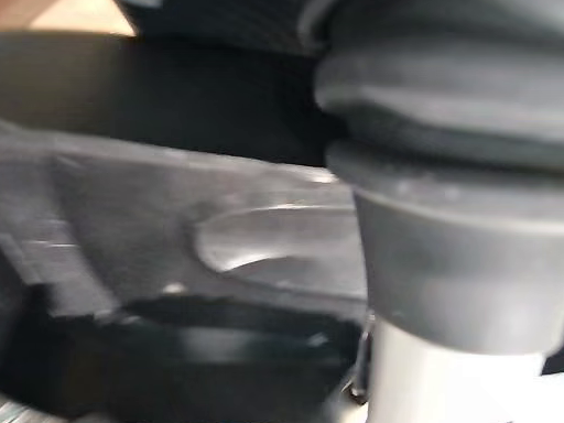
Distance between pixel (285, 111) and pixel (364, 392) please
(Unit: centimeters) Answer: About 9.4 centimeters
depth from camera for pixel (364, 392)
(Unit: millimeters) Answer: About 109 millimeters
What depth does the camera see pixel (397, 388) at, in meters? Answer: About 0.058 meters
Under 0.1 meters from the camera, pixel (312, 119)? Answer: Yes
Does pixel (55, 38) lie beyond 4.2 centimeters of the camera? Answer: Yes
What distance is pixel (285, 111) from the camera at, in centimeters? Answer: About 8.0 centimeters
